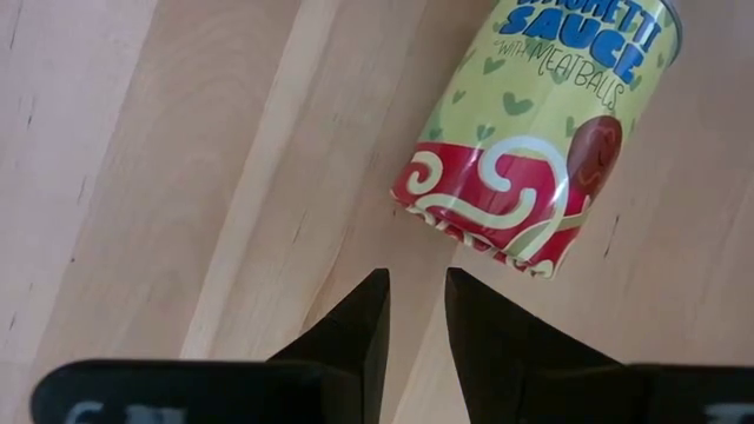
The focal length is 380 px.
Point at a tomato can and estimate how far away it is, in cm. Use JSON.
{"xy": [567, 60], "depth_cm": 11.3}
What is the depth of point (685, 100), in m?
0.190
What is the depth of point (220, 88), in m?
0.149
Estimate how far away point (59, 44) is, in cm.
13.7
